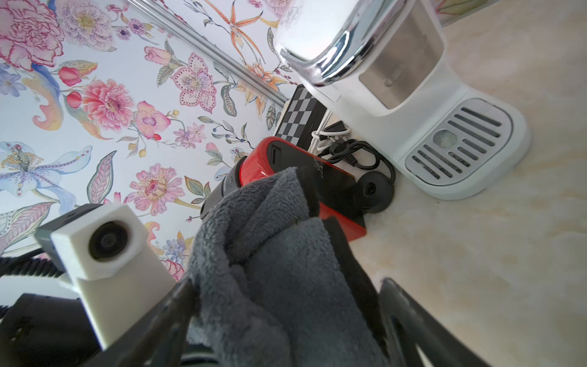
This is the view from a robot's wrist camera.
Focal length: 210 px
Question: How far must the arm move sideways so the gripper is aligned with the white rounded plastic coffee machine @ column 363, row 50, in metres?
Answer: Right: 0.043 meters

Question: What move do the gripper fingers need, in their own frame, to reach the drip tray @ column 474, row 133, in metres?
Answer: Right: 0.210 meters; up: 0.025 meters; forward: 0.167 meters

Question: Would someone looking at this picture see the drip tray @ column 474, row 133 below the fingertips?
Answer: No

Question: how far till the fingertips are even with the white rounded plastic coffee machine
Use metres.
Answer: About 0.074 meters

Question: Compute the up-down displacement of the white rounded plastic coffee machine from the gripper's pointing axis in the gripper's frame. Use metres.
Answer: Up: 0.095 meters

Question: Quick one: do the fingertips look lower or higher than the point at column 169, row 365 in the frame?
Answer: Higher

